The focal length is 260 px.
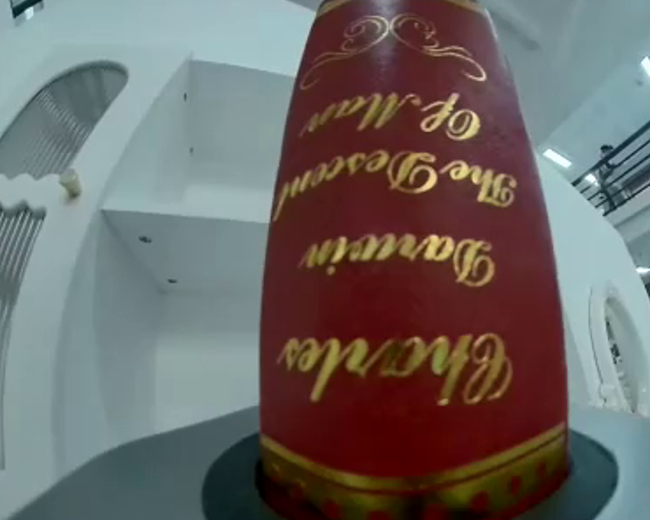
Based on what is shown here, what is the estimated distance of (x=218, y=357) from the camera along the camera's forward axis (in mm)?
438

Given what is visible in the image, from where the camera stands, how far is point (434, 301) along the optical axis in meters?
0.049

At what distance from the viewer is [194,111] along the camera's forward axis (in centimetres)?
48.0

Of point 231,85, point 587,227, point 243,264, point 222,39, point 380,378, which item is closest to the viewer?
point 380,378

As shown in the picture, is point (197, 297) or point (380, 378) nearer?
point (380, 378)

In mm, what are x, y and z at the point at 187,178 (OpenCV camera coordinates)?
(-301, -171, 561)

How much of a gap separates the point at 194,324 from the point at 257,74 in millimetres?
442

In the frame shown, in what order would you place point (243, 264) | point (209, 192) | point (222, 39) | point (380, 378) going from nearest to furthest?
point (380, 378), point (243, 264), point (209, 192), point (222, 39)

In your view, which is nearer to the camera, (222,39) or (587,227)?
(222,39)

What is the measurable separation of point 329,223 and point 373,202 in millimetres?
11

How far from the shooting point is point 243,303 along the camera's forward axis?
19.18 inches

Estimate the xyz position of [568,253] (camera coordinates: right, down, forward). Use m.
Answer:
(1.115, -0.032, 0.897)

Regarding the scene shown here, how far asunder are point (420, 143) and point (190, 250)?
13.59 inches

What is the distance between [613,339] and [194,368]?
1619mm

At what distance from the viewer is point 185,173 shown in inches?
21.86

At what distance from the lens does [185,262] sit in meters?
0.366

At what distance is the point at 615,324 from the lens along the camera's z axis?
0.769m

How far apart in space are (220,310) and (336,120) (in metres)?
0.465

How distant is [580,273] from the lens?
860 millimetres

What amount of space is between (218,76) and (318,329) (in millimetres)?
540

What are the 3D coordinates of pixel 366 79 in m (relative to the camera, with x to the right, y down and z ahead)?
(0.009, -0.050, 0.065)

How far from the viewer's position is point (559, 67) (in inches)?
88.04

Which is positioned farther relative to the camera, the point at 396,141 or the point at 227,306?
the point at 227,306
